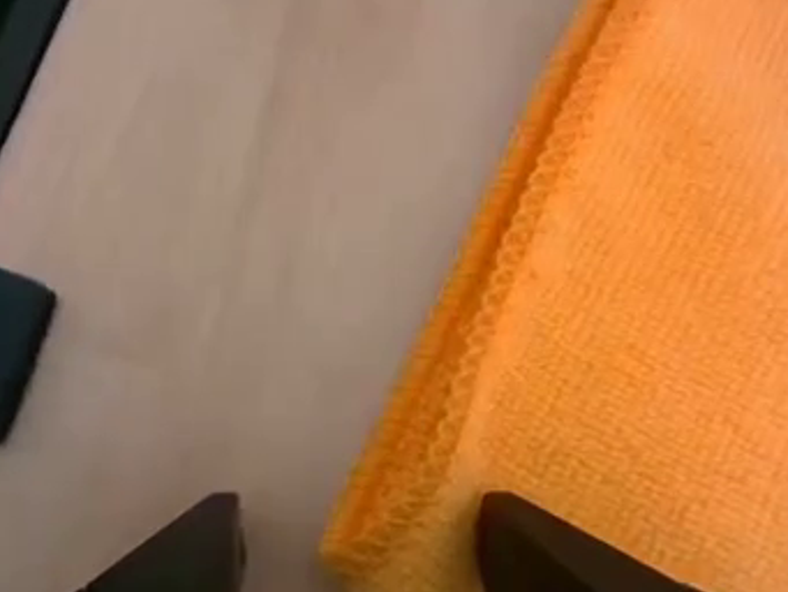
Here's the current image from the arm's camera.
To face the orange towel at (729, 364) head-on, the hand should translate 55mm to the right and 20mm up.
